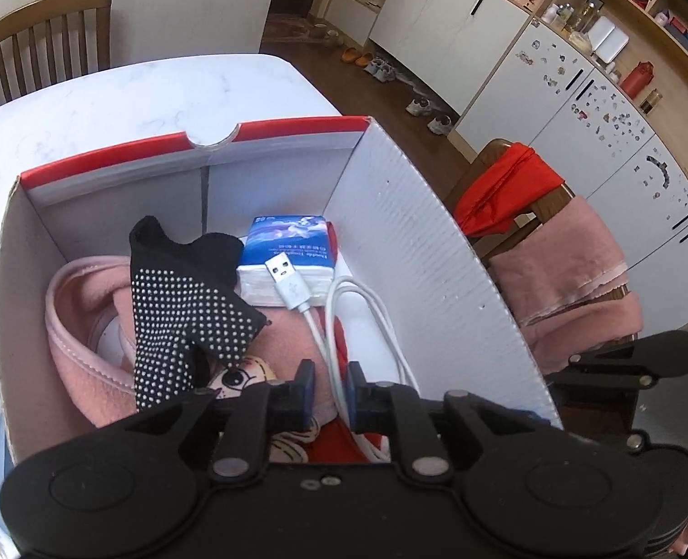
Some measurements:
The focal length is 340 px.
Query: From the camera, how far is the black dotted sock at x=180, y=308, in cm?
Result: Roughly 13.9 cm from the viewpoint.
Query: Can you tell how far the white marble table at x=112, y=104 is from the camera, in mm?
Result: About 270 mm from the camera.
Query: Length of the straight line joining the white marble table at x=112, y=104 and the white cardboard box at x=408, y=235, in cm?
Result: Estimated: 34.3 cm.
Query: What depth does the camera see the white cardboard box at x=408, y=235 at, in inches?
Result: 7.8 in from the camera.
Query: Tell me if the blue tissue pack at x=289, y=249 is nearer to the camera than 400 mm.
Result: yes
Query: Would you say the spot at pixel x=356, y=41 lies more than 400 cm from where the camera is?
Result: no
